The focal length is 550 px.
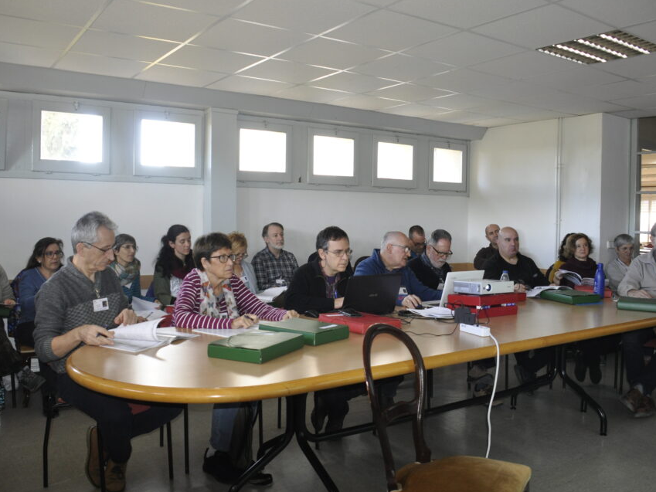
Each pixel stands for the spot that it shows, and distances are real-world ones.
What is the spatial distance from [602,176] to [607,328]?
4.11m

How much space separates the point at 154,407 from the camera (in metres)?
2.63

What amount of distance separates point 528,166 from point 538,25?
12.5 ft

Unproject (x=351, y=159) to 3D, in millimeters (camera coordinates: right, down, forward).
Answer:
(308, -1110, 7021)

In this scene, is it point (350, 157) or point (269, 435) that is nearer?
point (269, 435)

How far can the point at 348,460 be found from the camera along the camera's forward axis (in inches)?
124

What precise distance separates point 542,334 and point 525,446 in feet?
3.29

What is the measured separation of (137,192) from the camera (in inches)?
221

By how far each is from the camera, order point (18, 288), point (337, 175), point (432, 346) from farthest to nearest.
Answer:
point (337, 175)
point (18, 288)
point (432, 346)

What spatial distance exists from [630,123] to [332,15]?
16.4ft

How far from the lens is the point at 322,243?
346 centimetres

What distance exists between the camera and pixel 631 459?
3170 mm

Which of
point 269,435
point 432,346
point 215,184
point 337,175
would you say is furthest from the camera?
point 337,175

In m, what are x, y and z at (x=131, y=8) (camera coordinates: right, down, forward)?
(-1.22, -1.49, 3.42)

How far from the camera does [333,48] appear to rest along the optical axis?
13.8ft

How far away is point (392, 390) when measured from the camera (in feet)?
11.3

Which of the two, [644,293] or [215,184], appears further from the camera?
[215,184]

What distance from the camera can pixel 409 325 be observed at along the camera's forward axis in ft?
9.61

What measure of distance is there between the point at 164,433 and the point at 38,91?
11.2ft

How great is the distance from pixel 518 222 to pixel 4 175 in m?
6.05

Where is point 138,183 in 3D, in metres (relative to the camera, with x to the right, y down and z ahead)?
(-1.94, -0.64, 5.62)

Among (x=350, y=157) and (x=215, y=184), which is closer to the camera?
(x=215, y=184)

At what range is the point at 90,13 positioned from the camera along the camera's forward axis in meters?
3.53
